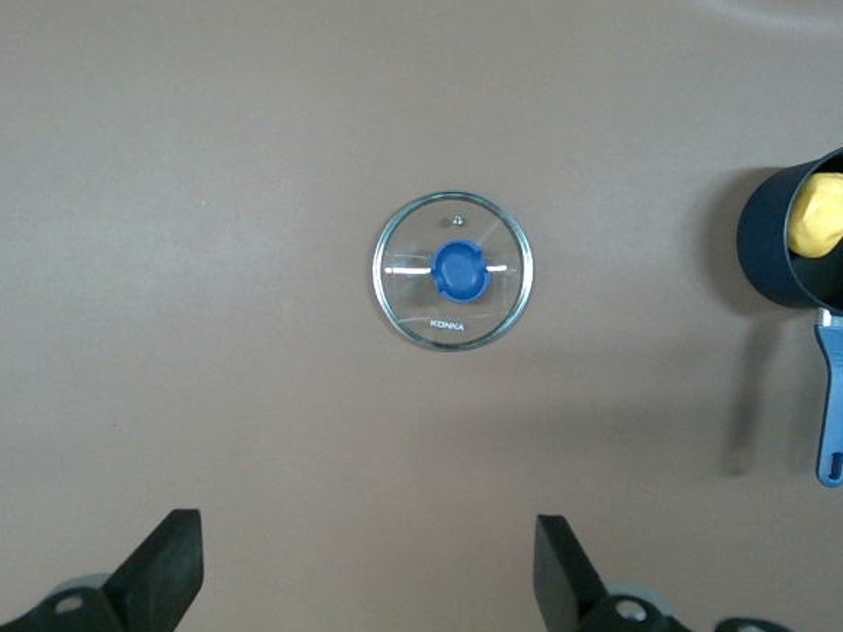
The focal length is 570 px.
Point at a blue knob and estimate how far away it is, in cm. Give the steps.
Pixel: (460, 273)
Opposite edges: (449, 241), (470, 300)
Size in pixels = √((470 − 449)² + (300 − 241)²) = 63 px
Physical size ≈ 6.3 cm
Distance from the camera = focal length × physical size / size in pixels = 570 × 6.3 / 63 = 57.0 cm
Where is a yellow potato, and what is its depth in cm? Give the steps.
Pixel: (826, 203)
Opposite edges: (803, 255), (838, 173)
Size in pixels = √((838 − 803)² + (255 − 173)²) = 89 px
Physical size ≈ 8.7 cm
Distance from the camera = focal length × physical size / size in pixels = 570 × 8.7 / 89 = 55.7 cm
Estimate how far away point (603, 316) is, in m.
0.630
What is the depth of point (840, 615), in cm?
67.2
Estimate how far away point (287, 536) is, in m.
0.626
